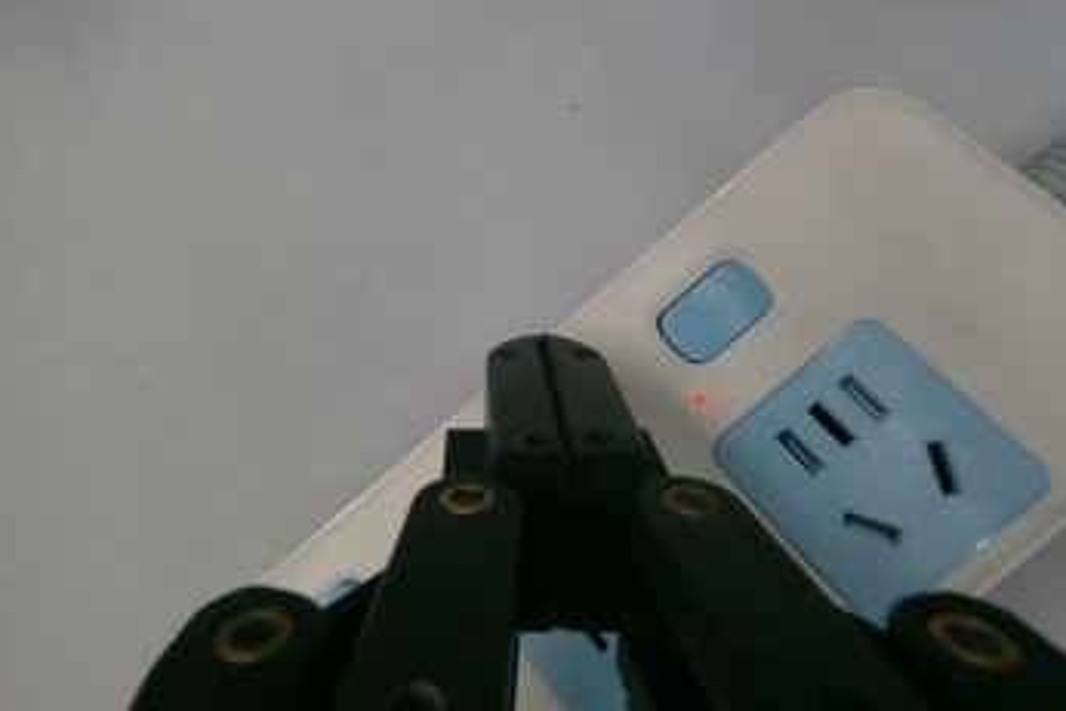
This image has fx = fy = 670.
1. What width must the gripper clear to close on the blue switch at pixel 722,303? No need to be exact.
1cm.
